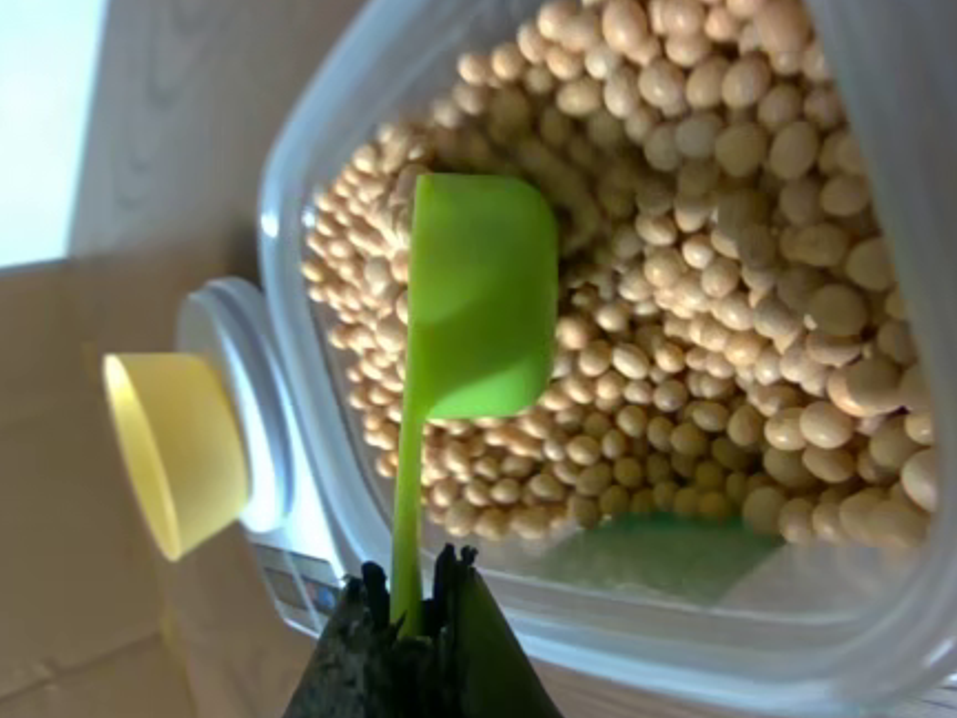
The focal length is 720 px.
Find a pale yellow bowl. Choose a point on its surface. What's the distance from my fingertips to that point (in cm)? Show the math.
Where the fingertips would meet: pixel (390, 639), depth ≈ 9.5 cm
Pale yellow bowl: pixel (169, 402), depth ≈ 35.9 cm
Ahead = object depth - fingertip depth = 35.9 - 9.5 = 26.4 cm
Right of the fingertips ≈ -11.1 cm
Down from the fingertips ≈ -2.1 cm
Total distance = sqrt(ahead^2 + right^2 + down^2) = sqrt(26.4^2 + (-11.1)^2 + (-2.1)^2) = 28.7 cm
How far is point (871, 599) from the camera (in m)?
0.081
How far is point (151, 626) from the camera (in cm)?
111.0
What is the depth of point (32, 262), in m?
1.093
